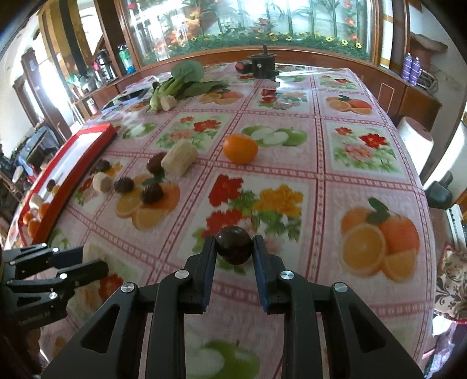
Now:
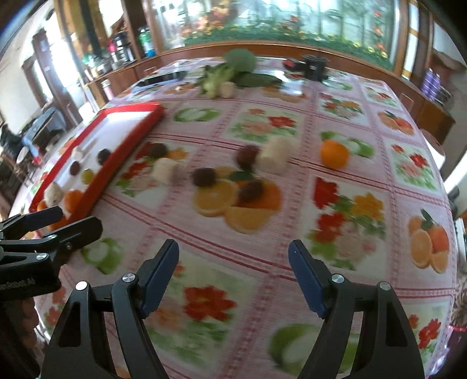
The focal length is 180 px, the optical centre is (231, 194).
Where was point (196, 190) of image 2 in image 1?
[120, 196]
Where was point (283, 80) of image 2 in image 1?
[228, 83]
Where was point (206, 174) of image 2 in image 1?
[124, 183]
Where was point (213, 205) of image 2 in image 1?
[127, 208]
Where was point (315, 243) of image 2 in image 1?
[200, 241]
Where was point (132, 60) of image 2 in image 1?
[114, 78]
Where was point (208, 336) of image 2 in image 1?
hidden
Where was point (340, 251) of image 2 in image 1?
hidden
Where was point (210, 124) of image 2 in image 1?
[145, 138]
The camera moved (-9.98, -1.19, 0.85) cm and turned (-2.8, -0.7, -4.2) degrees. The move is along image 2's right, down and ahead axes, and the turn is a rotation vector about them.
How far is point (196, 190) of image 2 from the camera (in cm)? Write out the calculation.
Same point in image 1: (120, 196)
Lens distortion: too large to triangulate
Depth ≈ 18.5 cm
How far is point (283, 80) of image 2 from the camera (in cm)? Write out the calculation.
Same point in image 1: (228, 83)
Lens distortion: too large to triangulate
Depth ≈ 33.5 cm
